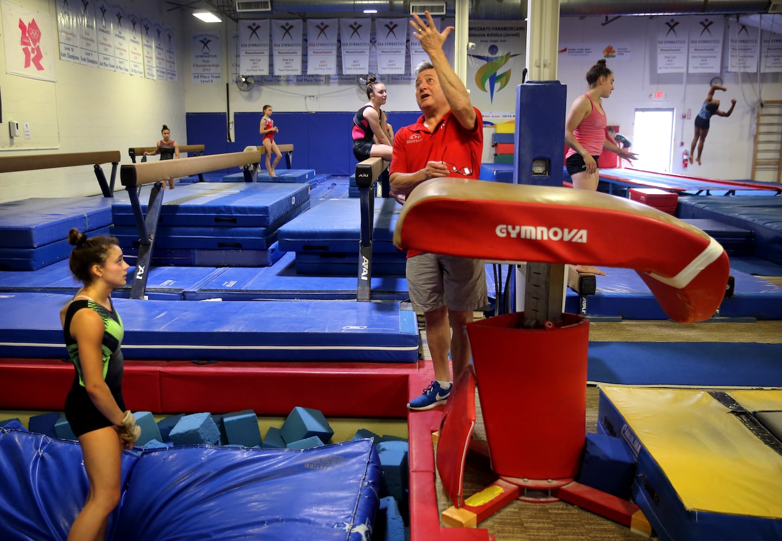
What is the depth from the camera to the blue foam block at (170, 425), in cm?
328.7
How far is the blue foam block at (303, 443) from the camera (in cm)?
298.0
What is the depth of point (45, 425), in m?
3.363
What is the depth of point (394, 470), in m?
2.730
